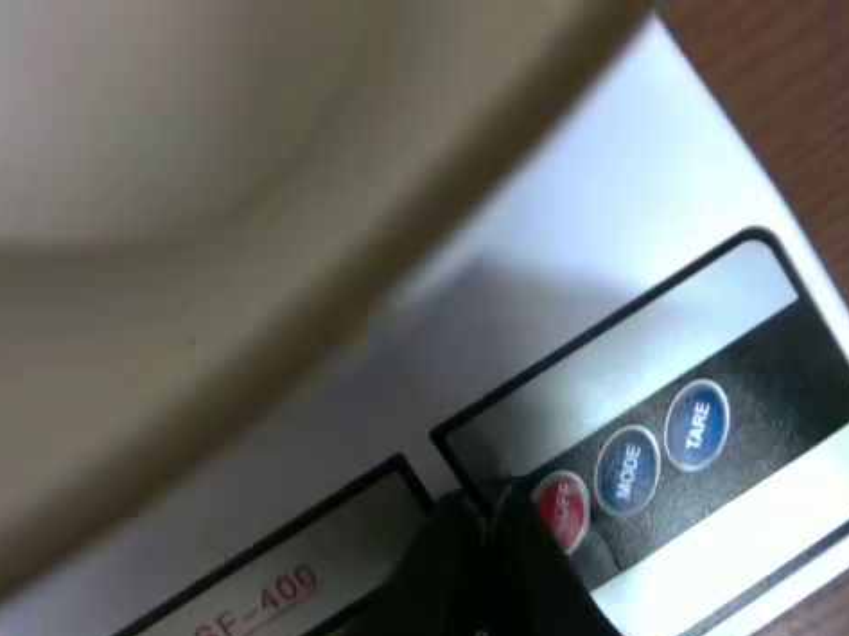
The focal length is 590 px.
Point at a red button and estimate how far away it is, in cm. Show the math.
Pixel: (562, 512)
Edges: (550, 476), (581, 537)
Size in the image = √((581 - 550)² + (537 - 476)²) = 68 px
True size ≈ 1.2 cm
Distance from the camera = focal length × true size / size in the image = 590 × 1.2 / 68 = 10.4 cm
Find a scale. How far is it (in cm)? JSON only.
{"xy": [629, 171], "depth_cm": 9.9}
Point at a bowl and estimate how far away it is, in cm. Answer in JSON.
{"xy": [122, 180], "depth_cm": 10.0}
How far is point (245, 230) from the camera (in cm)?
10.1
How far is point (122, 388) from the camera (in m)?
0.092
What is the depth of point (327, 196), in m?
0.102
